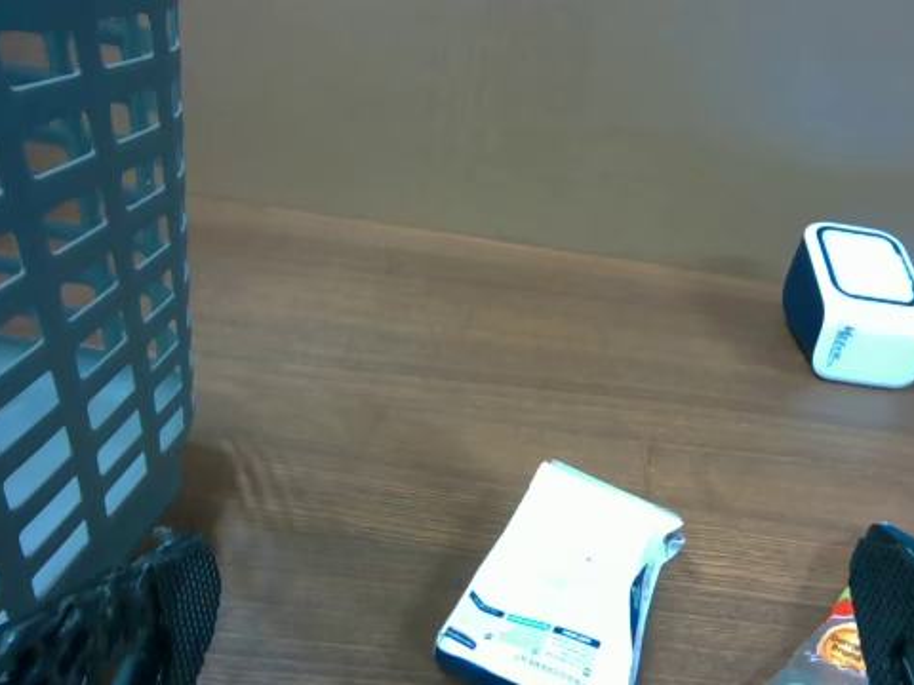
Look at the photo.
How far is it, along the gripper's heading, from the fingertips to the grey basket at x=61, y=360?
Measured along the approach axis, the fingertips are short of the grey basket at x=61, y=360 by 0.096 m.

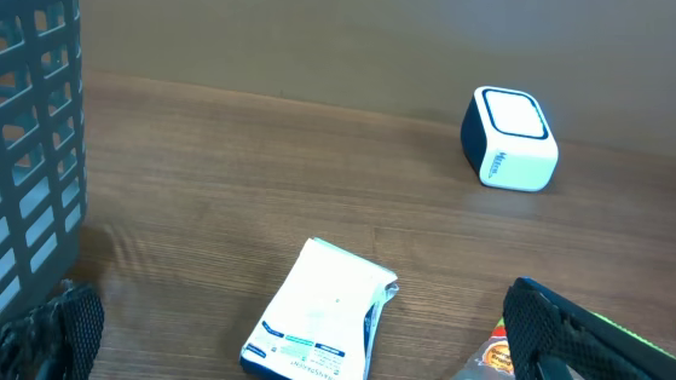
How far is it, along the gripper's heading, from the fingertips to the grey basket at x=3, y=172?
Measured along the approach axis, the fingertips are short of the grey basket at x=3, y=172 by 0.096 m.

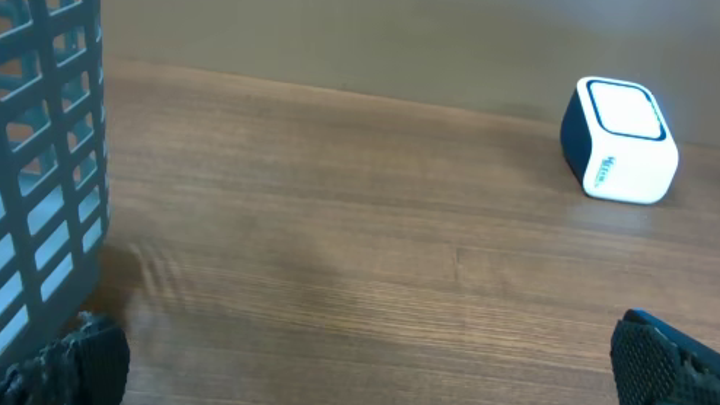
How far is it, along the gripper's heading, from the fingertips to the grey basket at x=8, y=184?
Measured along the approach axis, the fingertips are short of the grey basket at x=8, y=184 by 0.096 m.

